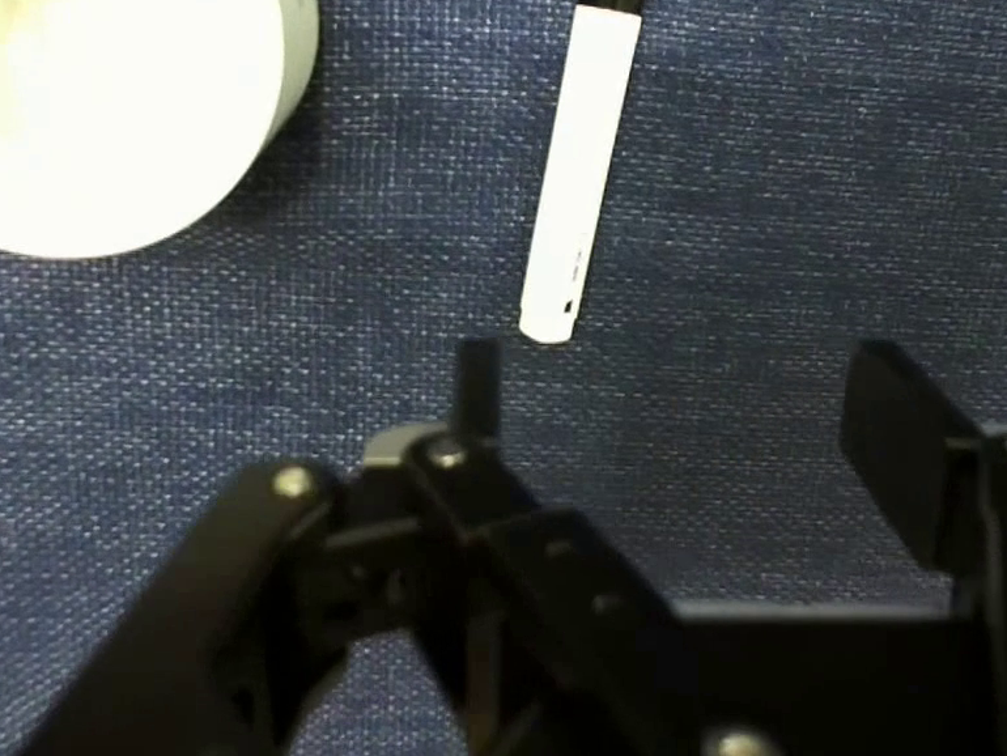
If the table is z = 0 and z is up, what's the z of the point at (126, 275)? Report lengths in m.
0.000
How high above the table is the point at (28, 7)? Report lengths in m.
0.021
